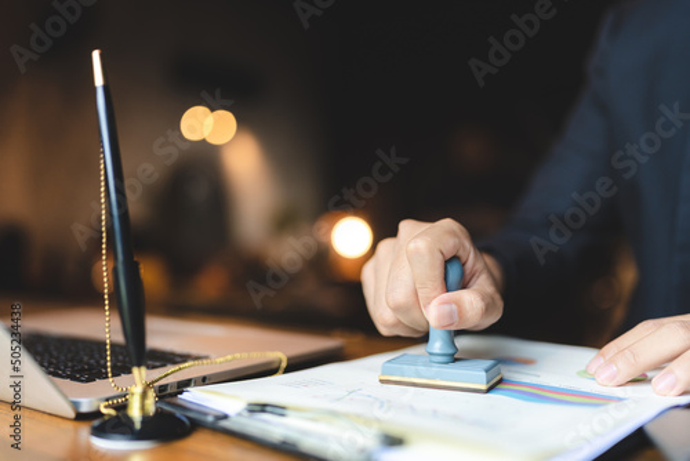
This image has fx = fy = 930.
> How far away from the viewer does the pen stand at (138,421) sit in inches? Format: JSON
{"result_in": 20.1}
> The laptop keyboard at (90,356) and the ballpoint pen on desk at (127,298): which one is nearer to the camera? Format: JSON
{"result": "ballpoint pen on desk"}
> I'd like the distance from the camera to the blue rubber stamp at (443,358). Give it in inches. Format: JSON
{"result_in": 23.1}
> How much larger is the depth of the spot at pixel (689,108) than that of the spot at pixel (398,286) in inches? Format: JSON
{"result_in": 14.3}
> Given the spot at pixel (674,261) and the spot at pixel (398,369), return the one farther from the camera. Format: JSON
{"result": "spot at pixel (674,261)"}
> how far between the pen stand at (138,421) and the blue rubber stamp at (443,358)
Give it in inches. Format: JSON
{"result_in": 7.6}
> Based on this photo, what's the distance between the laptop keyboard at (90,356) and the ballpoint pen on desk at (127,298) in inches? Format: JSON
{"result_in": 7.0}
